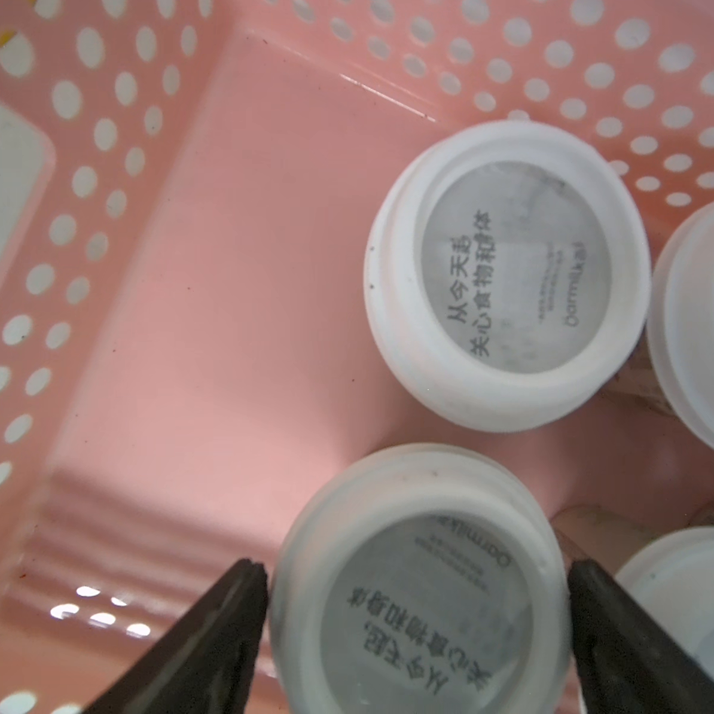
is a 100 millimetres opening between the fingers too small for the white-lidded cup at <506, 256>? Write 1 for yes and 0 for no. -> 0
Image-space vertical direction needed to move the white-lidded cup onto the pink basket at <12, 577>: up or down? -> down
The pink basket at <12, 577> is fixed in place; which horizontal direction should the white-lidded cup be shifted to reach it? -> left
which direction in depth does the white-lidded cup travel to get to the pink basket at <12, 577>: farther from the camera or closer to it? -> farther
